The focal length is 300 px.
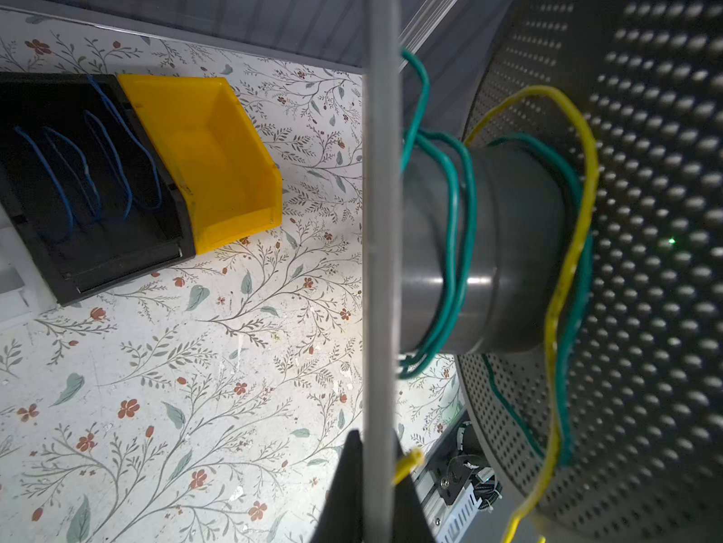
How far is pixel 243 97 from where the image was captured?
0.502 meters

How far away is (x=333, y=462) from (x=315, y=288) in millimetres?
224

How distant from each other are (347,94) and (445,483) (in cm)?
72.5

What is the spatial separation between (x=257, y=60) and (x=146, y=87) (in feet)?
0.886

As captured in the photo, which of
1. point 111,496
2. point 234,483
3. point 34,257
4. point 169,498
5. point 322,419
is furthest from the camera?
point 322,419

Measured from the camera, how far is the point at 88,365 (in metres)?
0.297

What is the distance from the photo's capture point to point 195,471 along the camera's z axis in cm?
31.8

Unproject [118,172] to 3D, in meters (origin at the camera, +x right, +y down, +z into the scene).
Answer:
(-0.277, -0.105, 0.356)

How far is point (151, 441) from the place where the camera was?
30.5cm

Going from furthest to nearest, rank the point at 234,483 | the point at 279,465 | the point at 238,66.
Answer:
the point at 238,66 → the point at 279,465 → the point at 234,483

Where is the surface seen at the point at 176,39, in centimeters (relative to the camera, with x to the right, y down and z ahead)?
(-27.6, -32.4, 46.4)

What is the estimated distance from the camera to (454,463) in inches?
19.95

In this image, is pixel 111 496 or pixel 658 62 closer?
pixel 658 62

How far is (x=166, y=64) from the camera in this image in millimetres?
441

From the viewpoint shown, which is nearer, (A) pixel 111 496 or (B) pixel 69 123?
(A) pixel 111 496

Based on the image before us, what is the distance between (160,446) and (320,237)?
0.320 m

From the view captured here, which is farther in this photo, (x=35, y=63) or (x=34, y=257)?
(x=35, y=63)

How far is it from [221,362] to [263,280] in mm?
112

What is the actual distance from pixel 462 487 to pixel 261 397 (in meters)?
0.372

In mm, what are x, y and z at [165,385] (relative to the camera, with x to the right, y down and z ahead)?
(-206, 113, 326)

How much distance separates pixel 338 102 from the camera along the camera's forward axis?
0.645m

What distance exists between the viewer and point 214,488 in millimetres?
323

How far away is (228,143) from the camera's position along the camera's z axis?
1.408 ft
